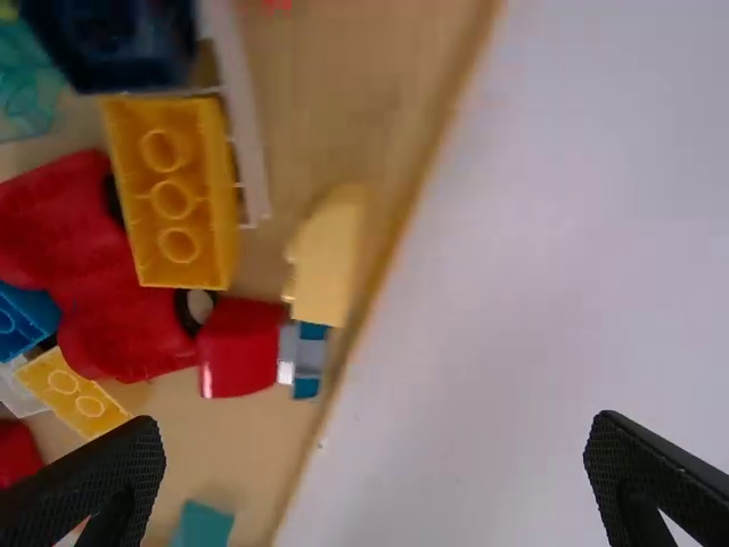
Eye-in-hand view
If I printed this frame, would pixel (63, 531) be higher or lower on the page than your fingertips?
Pixel (63, 531) is lower in the frame.
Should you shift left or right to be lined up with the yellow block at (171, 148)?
Left, judging by the image.
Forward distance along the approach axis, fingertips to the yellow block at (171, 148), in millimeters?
Around 82 mm to go.
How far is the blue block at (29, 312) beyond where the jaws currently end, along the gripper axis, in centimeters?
Still 9.0 cm.
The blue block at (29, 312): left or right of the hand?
Left, as far as I can tell.
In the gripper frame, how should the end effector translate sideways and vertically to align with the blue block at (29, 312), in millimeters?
Move 146 mm to the left and 22 mm down.
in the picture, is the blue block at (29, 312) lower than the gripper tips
No.
